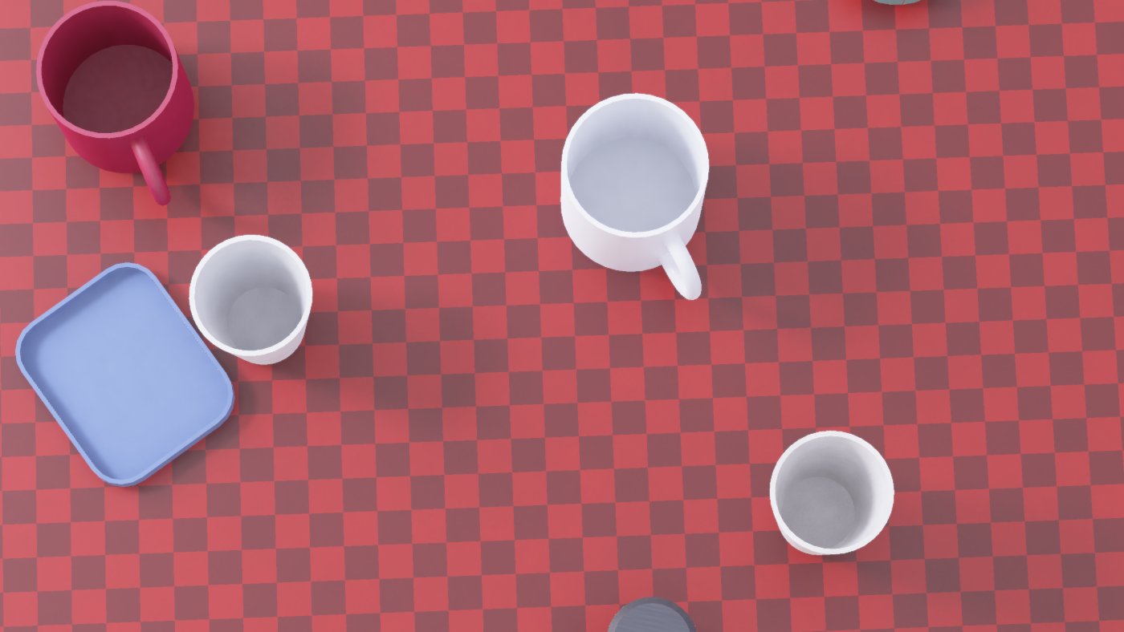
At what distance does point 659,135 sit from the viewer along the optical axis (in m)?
2.21

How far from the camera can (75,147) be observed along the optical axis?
2.21m

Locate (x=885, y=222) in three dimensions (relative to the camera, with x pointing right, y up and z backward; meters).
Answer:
(0.202, 0.058, -2.228)

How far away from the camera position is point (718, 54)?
2.25m

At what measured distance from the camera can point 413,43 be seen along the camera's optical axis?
224.6 cm

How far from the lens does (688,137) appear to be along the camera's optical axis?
215.4 cm

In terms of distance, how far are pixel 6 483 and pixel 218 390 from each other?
0.467 feet

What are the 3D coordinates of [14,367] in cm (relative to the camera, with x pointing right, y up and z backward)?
(-33.9, -3.2, -221.1)

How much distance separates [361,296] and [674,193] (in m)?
0.21

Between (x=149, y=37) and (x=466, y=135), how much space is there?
0.21m

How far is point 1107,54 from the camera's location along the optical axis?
88.46 inches

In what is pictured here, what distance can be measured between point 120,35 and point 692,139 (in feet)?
1.21

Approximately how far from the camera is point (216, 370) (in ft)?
7.24

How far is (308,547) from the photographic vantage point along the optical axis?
7.193 ft

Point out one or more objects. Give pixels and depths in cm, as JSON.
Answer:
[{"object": "mug", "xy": [636, 187], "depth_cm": 222.7}, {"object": "tray", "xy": [124, 374], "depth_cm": 220.7}]
